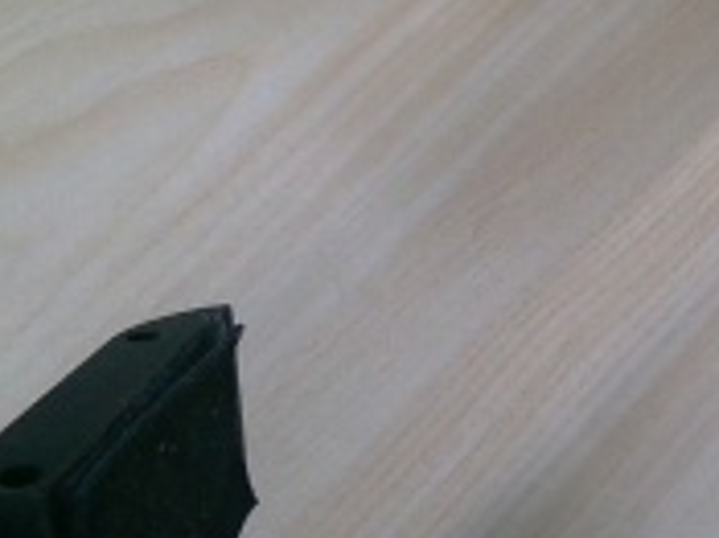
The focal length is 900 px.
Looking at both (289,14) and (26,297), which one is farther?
(289,14)

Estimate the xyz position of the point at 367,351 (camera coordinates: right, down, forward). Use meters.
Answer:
(0.002, 0.015, 0.163)

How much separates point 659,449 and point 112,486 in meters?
0.11

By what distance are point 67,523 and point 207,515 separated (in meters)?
0.03

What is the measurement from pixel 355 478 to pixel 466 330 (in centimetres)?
3.4

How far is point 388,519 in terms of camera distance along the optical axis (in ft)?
0.49

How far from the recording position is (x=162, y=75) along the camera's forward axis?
0.618 ft

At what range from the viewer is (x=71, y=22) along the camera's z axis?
0.635 ft

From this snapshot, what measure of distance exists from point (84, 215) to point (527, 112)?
0.288 ft

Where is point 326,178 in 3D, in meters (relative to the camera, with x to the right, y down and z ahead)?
(-0.006, -0.017, 0.178)

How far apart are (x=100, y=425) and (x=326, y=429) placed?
80 mm

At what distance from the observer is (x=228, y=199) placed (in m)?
0.18

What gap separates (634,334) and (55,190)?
0.362ft

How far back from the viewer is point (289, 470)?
0.15 metres

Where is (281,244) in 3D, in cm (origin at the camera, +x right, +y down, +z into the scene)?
(-1.4, -0.4, 17.2)

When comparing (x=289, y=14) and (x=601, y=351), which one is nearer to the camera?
(x=601, y=351)

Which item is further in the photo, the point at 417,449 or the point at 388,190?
the point at 388,190

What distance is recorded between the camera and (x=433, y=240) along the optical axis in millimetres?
173

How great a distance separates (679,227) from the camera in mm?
174

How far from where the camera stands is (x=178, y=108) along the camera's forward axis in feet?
0.61

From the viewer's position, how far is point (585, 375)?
16.0 cm
